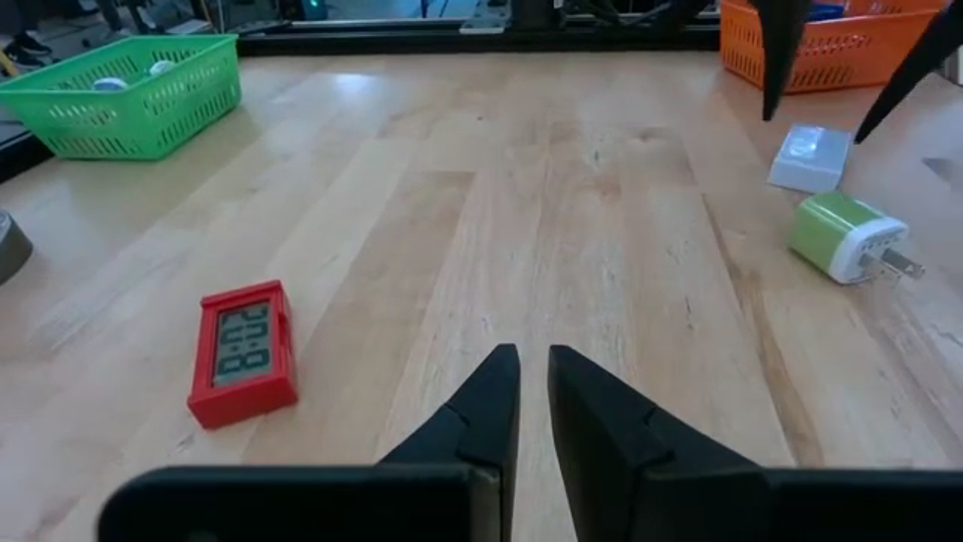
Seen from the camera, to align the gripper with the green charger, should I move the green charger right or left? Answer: left
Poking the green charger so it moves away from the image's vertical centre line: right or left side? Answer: left
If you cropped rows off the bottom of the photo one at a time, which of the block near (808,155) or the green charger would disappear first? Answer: the green charger
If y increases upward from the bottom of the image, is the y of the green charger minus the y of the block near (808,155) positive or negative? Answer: negative
